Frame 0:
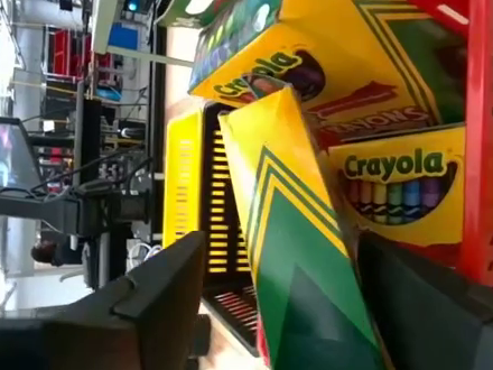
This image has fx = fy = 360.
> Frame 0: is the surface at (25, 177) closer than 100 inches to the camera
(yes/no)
Yes.
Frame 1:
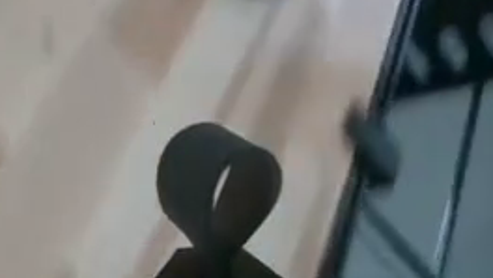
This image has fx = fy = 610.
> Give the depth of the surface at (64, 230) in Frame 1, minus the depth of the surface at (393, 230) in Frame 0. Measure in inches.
3.7 inches.
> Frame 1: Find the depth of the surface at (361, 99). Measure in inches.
16.5 inches.
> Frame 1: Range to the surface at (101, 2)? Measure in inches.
10.7 inches.
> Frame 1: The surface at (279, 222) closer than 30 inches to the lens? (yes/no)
Yes.
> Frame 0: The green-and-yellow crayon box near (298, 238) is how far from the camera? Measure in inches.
3.6 inches.
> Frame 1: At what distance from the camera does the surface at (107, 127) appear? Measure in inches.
10.3 inches.
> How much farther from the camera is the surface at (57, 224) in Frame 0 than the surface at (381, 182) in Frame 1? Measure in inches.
7.4 inches.
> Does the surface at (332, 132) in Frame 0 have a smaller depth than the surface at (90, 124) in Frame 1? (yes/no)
Yes.
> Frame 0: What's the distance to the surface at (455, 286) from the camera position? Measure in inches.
2.8 inches.
